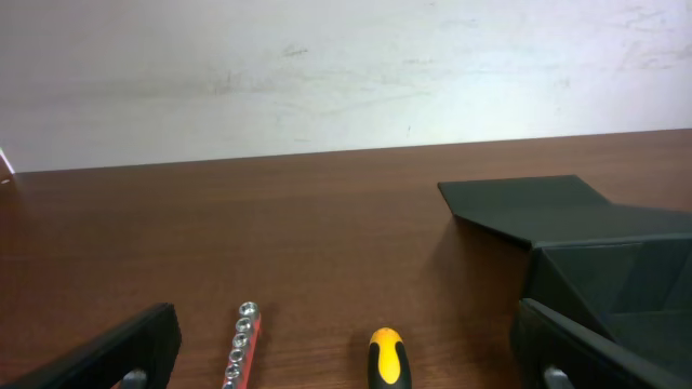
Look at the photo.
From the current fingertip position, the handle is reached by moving 2.8cm right, 13.0cm down and 9.1cm forward.
